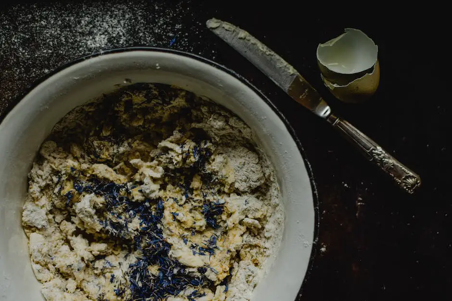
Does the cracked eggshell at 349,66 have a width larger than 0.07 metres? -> no
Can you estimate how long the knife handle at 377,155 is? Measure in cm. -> approximately 9 centimetres
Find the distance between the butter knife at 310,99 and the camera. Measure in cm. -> approximately 40 centimetres
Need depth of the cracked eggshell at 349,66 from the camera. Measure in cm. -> approximately 41 centimetres
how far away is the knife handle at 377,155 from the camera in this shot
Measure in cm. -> approximately 40 centimetres
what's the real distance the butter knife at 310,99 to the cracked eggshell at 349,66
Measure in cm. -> approximately 5 centimetres
